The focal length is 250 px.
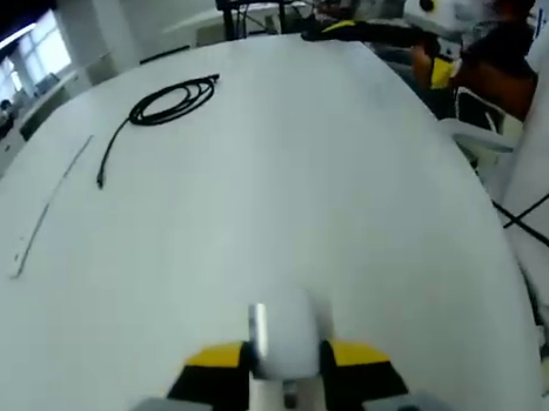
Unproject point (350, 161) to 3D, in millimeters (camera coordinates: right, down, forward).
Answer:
(72, -43, 226)

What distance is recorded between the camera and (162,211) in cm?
21.6

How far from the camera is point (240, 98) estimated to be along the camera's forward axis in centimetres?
34.1

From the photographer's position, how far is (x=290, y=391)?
0.297 ft

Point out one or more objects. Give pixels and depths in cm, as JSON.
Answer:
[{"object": "charger adapter", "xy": [285, 341], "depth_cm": 9.9}]

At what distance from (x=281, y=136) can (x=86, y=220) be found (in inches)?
9.71

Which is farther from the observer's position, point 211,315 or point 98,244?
point 98,244

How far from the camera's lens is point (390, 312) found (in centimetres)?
13.5

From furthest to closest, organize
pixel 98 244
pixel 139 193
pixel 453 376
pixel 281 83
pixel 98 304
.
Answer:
1. pixel 281 83
2. pixel 139 193
3. pixel 98 244
4. pixel 98 304
5. pixel 453 376

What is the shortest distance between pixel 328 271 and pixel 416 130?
210 millimetres

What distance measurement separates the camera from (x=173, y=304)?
0.158m

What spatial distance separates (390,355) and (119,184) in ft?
1.032

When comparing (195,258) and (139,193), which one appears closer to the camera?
(195,258)

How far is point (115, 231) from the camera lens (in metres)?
0.210

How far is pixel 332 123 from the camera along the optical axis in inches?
10.61

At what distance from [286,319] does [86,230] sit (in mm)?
246

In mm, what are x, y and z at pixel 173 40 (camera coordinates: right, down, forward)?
(-2054, -3396, 3901)

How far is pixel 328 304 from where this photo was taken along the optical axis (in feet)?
0.479
